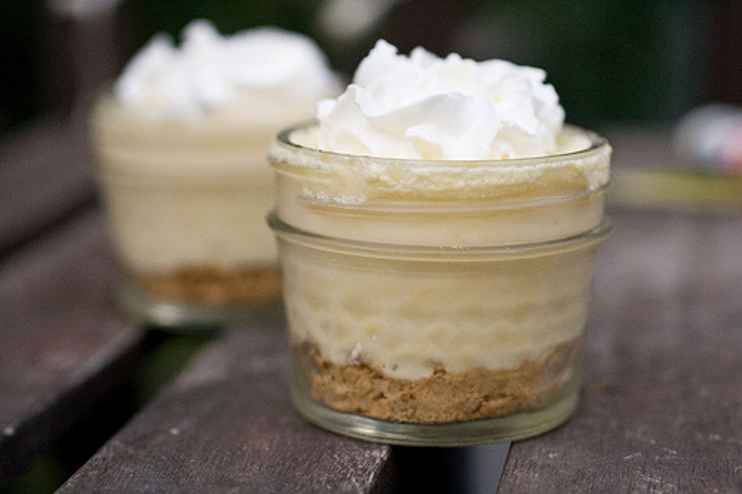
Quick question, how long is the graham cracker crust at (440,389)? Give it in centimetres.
I'd guess 5.3 centimetres.
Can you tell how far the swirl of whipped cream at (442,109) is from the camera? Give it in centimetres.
It's roughly 26.4 centimetres from the lens.
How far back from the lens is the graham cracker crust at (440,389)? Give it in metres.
The depth is 0.265 metres.
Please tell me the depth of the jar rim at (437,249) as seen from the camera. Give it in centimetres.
Around 25.7 centimetres.
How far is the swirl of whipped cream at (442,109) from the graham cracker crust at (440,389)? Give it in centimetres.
roughly 5.7 centimetres
